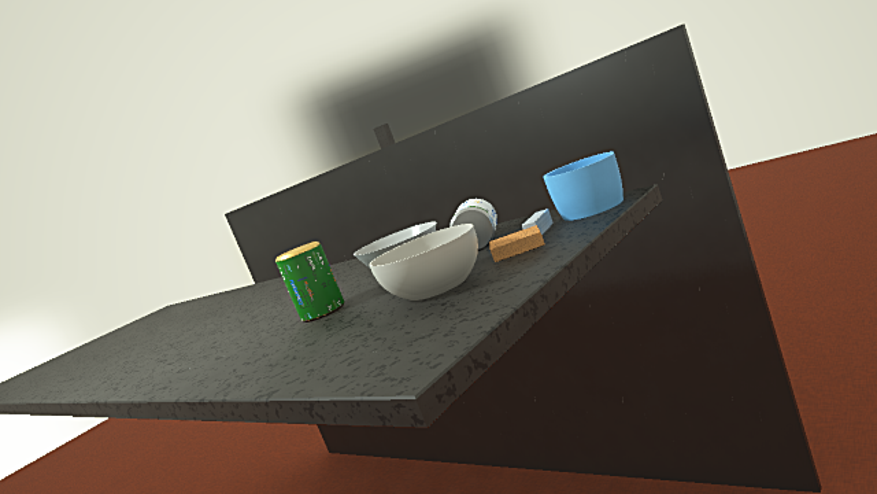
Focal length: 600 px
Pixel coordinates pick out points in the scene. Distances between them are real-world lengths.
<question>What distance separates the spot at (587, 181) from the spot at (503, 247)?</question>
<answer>Approx. 17 centimeters</answer>
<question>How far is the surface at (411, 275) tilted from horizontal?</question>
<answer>Approx. 77°</answer>
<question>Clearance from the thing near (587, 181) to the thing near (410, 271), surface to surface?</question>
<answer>Approx. 17 centimeters</answer>
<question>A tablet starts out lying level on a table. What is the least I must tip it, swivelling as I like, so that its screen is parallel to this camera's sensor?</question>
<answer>Approx. 81°</answer>
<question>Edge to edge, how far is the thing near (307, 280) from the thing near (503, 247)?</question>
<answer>Approx. 25 centimeters</answer>
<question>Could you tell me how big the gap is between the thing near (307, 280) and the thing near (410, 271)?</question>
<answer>Approx. 11 centimeters</answer>
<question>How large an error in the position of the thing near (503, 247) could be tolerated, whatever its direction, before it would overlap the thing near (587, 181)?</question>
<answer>Approx. 7 centimeters</answer>
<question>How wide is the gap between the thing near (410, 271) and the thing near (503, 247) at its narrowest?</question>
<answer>Approx. 2 centimeters</answer>
